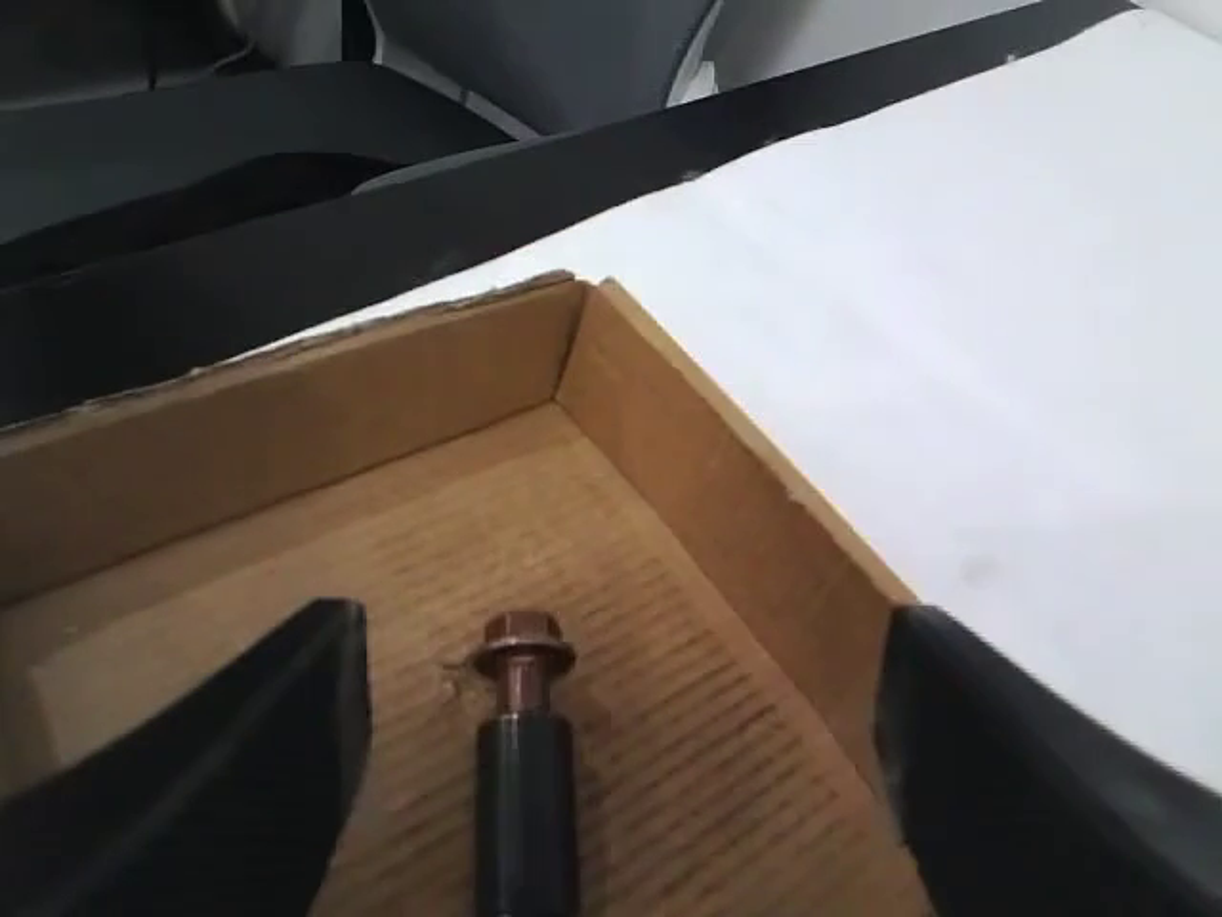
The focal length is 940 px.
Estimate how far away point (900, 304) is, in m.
0.315
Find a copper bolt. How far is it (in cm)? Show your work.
Pixel: (524, 654)
Edge pixels: (500, 615), (549, 705)
Apparent size = sqrt((549 - 500)^2 + (705 - 615)^2) = 102 px
Actual size: about 2.1 cm
Depth = focal length * actual size / apparent size = 940 * 2.1 / 102 = 19.4 cm
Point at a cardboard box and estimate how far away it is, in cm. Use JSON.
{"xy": [447, 467], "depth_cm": 23.2}
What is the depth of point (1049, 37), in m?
0.495
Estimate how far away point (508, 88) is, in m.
0.775
